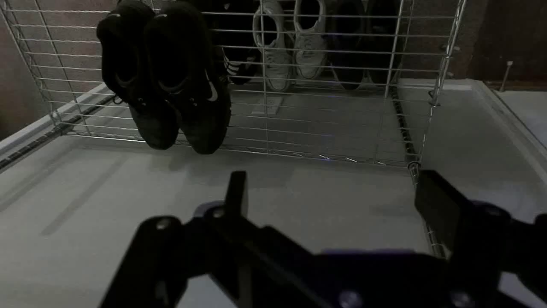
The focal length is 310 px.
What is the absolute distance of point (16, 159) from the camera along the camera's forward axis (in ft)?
1.763

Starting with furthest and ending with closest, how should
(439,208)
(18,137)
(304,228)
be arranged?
(18,137)
(304,228)
(439,208)

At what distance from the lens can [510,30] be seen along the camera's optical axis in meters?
0.735

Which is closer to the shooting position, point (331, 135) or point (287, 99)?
point (331, 135)

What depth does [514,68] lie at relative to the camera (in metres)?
0.774

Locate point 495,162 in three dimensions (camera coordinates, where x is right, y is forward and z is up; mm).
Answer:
(375, 535, -13)

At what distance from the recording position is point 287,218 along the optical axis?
1.399 ft

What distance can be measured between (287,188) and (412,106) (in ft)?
1.259

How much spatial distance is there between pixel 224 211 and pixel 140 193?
396 millimetres

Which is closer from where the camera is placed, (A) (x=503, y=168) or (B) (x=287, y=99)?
(A) (x=503, y=168)

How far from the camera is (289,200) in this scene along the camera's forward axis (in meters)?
0.454

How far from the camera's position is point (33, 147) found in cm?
56.5

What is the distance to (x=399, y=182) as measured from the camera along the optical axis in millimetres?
485

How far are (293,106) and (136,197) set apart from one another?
37.4cm

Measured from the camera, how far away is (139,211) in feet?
1.439

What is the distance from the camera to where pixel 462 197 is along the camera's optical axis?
5.09 inches

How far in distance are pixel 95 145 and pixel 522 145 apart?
779 mm

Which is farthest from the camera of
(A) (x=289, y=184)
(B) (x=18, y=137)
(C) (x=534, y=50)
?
(C) (x=534, y=50)

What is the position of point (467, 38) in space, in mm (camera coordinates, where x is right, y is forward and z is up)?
(465, 762, 284)

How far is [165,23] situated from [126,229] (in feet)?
0.872

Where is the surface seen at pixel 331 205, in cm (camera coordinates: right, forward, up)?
(8.0, 44.5, -7.2)

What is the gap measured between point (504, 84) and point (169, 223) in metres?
0.940
